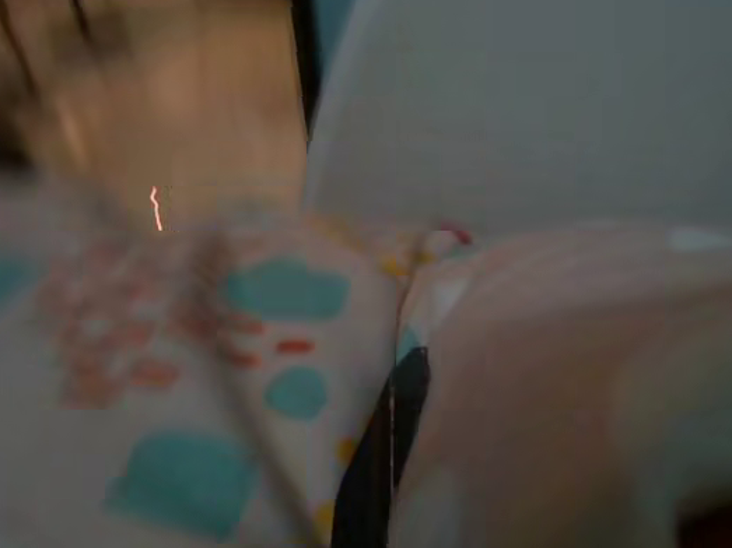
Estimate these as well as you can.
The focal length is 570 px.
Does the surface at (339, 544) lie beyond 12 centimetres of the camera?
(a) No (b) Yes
(a)
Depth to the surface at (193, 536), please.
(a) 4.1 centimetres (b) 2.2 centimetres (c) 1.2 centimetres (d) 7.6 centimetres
(d)
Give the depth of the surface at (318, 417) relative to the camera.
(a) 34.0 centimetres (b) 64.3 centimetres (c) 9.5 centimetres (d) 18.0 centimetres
(c)
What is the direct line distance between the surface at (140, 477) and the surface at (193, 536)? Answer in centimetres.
1.3 centimetres
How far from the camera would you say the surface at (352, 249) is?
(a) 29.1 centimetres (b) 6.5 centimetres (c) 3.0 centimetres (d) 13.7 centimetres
(d)
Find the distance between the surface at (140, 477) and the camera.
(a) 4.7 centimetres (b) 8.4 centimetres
(b)
